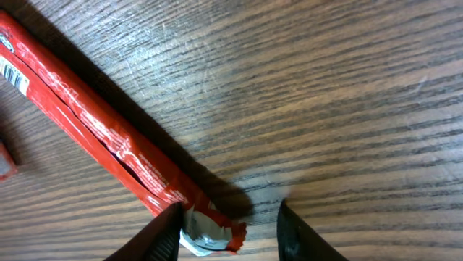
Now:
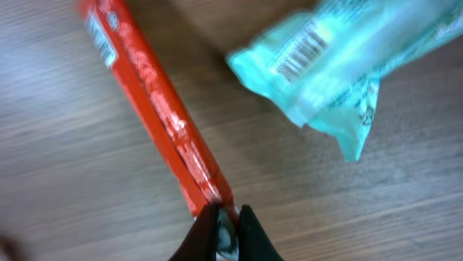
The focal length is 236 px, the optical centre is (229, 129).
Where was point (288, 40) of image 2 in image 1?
out of view
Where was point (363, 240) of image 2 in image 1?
out of view
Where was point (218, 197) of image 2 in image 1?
on the gripper
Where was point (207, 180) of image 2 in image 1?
moved
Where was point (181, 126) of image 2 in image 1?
moved
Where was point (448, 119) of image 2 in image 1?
out of view
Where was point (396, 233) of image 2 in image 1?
out of view
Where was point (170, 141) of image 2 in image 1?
moved
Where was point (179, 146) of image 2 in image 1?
moved
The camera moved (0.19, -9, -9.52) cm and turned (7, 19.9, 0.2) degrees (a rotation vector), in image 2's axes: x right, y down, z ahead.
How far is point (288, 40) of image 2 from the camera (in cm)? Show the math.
Match in image 1: out of view, so can't triangulate
Depth ≈ 10.6 cm
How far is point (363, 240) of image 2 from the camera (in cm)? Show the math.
Match in image 1: out of view, so can't triangulate
Depth ≈ 17.4 cm
